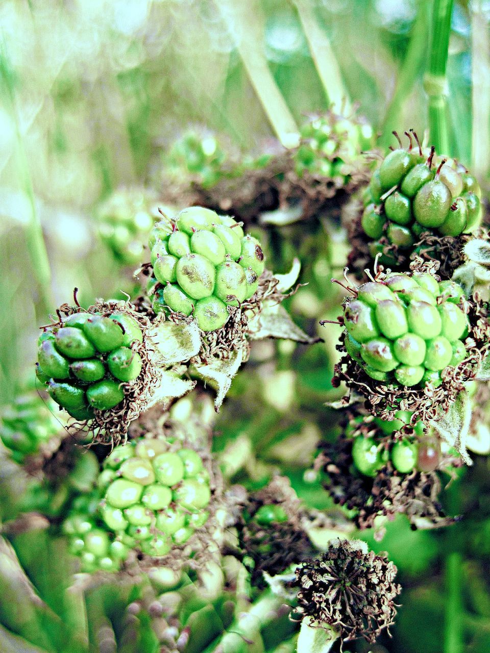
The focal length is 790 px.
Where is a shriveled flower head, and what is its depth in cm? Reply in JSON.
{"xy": [349, 590], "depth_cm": 9.0}
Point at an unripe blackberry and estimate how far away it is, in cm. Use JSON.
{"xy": [417, 207], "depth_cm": 8.5}
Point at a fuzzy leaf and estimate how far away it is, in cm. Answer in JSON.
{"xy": [457, 425], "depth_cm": 8.3}
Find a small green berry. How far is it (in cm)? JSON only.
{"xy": [103, 333], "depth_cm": 7.8}
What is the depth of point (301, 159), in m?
0.114
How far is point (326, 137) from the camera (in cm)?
11.3
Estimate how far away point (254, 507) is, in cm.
10.6
